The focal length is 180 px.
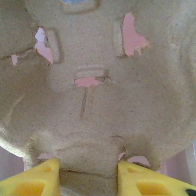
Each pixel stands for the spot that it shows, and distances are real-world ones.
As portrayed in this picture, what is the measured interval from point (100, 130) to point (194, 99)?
43 mm

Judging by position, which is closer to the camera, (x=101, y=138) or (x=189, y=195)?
(x=189, y=195)

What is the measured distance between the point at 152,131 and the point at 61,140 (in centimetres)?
4.4

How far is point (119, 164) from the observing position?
0.273 feet

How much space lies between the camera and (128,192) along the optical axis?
64mm

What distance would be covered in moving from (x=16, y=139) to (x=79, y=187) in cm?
3.9

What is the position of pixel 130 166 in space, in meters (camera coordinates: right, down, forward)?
(0.014, 0.031, 0.082)

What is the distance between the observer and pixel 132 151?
9.1 centimetres

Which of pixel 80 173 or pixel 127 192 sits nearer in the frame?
pixel 127 192

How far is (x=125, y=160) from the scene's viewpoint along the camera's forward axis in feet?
0.291

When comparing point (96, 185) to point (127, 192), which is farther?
point (96, 185)

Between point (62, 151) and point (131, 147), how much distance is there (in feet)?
0.111

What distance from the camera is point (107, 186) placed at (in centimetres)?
8.7

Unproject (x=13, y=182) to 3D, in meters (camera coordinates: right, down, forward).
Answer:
(-0.032, 0.032, 0.067)

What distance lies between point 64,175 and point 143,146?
40 mm

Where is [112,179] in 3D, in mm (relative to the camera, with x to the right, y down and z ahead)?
(7, 39, 86)

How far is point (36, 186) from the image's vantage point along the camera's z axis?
69mm

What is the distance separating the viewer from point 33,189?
70 millimetres

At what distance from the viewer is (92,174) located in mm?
87

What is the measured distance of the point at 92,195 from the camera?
0.088 metres
